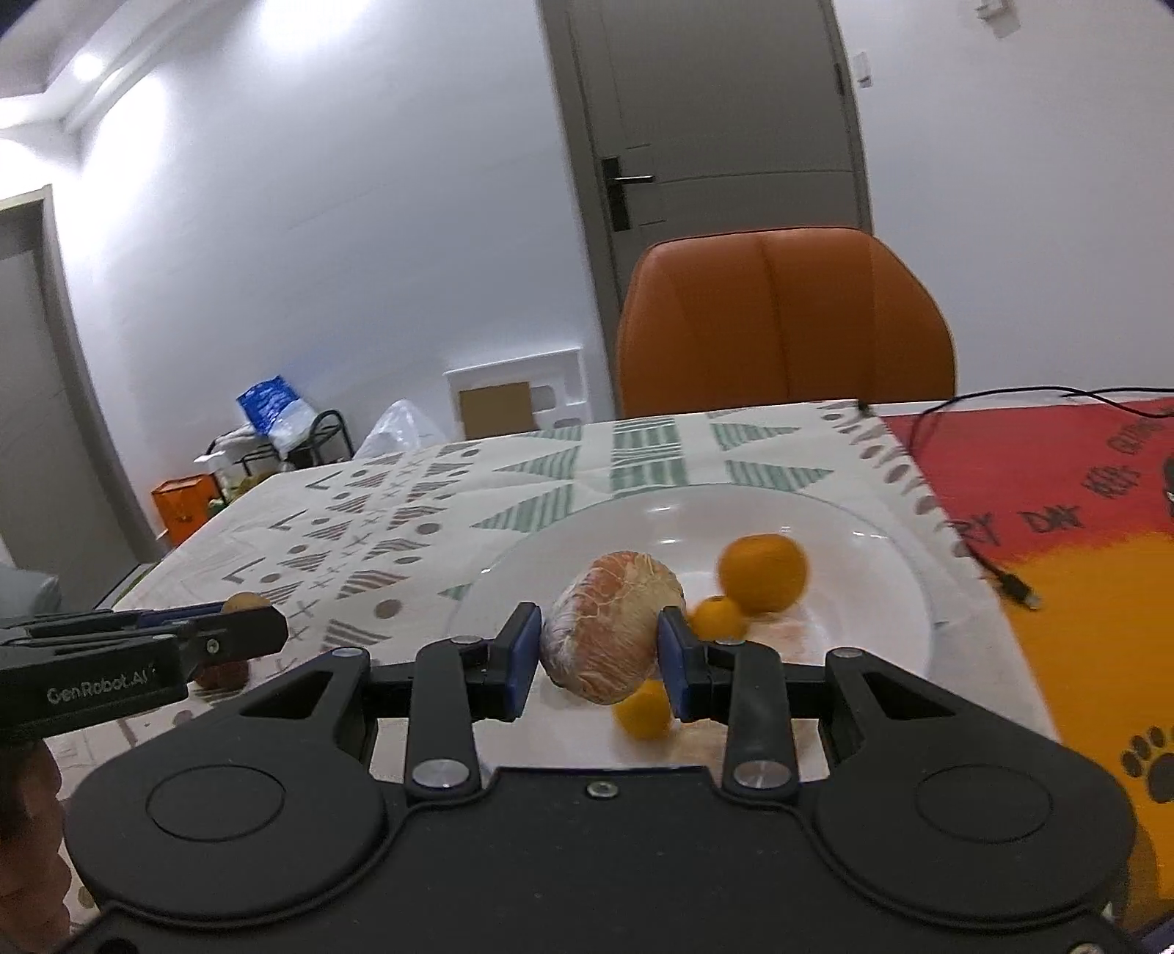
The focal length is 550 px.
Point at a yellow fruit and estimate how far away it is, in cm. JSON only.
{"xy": [764, 568], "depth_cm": 23.5}
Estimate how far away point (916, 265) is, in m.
1.206
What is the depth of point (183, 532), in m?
2.060
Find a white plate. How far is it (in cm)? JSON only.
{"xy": [862, 597], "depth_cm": 22.1}
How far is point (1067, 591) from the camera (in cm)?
21.6
